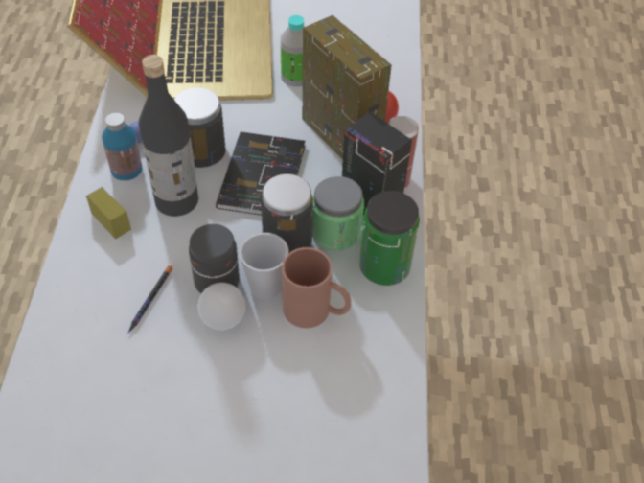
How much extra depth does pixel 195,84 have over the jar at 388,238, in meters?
0.37 m
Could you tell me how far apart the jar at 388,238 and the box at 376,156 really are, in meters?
0.14 m
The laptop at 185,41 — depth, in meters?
1.64 m
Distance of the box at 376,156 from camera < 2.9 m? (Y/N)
Y
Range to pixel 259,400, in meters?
1.16 m
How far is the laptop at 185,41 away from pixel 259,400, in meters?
0.82 m
